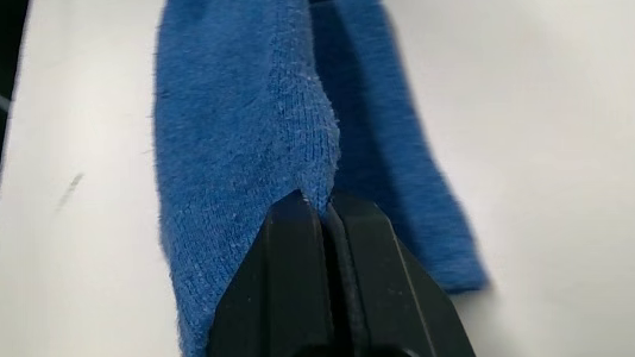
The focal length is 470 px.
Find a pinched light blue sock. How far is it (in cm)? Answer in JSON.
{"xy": [245, 120], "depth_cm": 12.7}
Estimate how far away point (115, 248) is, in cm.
17.3
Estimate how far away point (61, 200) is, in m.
0.194
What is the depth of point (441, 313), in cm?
6.3
